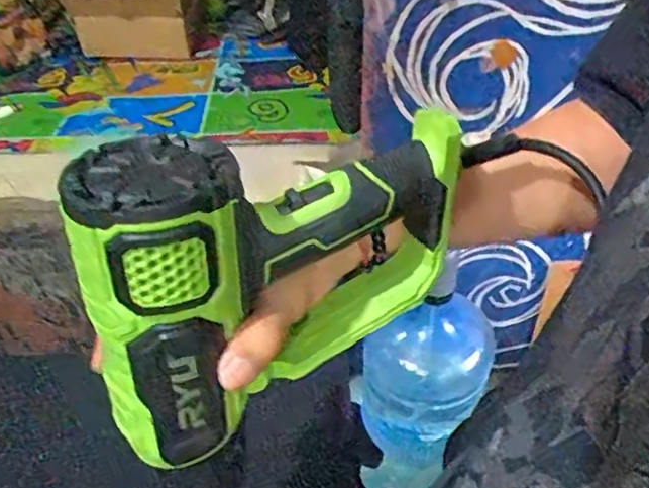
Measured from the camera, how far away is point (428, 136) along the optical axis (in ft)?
1.056

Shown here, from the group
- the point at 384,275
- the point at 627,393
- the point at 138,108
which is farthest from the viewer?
the point at 138,108

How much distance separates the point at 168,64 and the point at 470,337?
1.192 metres

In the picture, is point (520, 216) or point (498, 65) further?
point (498, 65)

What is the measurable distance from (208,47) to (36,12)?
412 mm

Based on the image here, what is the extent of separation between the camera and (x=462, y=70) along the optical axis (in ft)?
3.341

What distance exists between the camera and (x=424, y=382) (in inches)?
23.14

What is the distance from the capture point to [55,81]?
1450 mm

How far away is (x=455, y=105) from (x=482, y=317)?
58.1 cm

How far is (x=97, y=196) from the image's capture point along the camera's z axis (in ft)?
0.812

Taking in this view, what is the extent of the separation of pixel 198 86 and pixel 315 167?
0.433 meters

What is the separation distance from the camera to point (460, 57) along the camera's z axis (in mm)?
1000

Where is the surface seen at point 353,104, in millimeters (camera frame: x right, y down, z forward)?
(64, -306, 1356)

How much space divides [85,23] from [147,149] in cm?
138.0

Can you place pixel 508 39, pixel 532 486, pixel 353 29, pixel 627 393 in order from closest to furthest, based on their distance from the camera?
pixel 627 393 < pixel 532 486 < pixel 508 39 < pixel 353 29

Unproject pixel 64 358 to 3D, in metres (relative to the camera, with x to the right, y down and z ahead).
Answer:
(-0.594, 0.260, 1.409)

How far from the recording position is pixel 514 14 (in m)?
0.948

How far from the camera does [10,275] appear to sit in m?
1.237

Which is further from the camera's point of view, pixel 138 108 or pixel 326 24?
pixel 326 24

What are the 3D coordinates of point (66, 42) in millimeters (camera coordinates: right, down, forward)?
(-641, -498, 1532)

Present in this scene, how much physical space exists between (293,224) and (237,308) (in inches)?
1.92

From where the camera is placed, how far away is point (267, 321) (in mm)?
299

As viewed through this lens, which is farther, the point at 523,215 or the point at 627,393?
the point at 523,215
